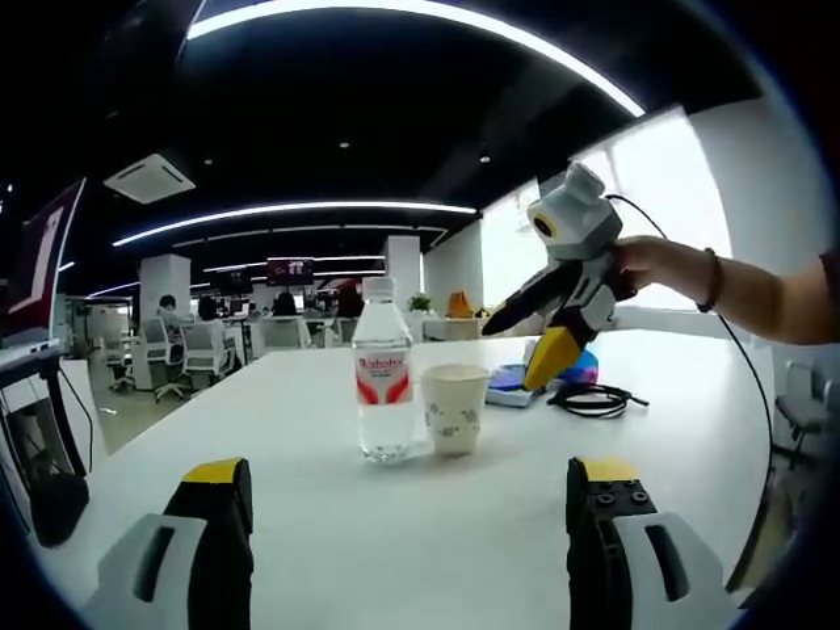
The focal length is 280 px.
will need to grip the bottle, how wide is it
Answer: 4.8 centimeters.
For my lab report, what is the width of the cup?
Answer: 5.5 centimeters.
